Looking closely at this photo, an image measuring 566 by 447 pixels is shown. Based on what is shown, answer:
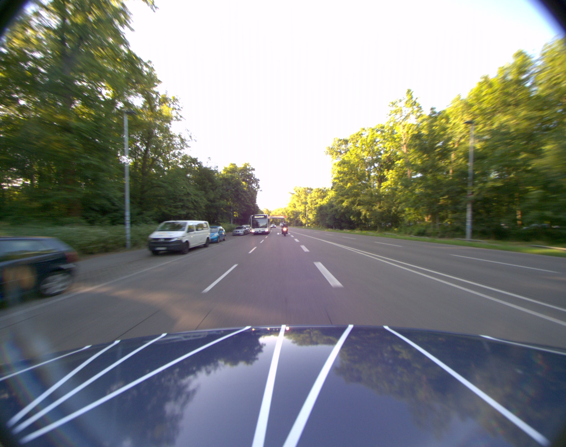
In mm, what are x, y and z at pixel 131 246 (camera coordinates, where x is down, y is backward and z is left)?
(1305, -12695, 9745)

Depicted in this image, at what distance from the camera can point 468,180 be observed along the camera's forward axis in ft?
49.7

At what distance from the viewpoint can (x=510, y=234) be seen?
14.7 meters

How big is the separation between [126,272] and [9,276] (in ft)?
12.5

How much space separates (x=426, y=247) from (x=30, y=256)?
15.9 metres

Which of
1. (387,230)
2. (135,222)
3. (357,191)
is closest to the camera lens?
(135,222)

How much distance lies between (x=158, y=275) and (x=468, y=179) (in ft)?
70.6

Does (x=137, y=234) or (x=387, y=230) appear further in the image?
(x=387, y=230)

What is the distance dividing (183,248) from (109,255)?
13.7 feet

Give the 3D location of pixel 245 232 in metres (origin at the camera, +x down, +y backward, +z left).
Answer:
(0.99, -29.99, 5.78)

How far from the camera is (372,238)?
18.0 metres

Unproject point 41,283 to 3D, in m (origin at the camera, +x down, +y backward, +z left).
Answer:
(1.28, -4.42, 5.39)

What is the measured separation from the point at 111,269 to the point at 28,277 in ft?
13.8

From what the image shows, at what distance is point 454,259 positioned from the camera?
8.03 metres

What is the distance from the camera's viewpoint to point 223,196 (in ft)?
100

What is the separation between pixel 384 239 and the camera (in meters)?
17.2

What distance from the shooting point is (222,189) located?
1169 inches

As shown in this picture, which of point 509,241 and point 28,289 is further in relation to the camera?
point 509,241

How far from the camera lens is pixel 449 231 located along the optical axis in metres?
17.2

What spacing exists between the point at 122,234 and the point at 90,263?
323 cm

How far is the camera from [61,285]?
484 cm

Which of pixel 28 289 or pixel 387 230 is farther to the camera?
pixel 387 230

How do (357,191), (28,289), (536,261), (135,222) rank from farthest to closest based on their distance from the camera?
1. (357,191)
2. (135,222)
3. (536,261)
4. (28,289)
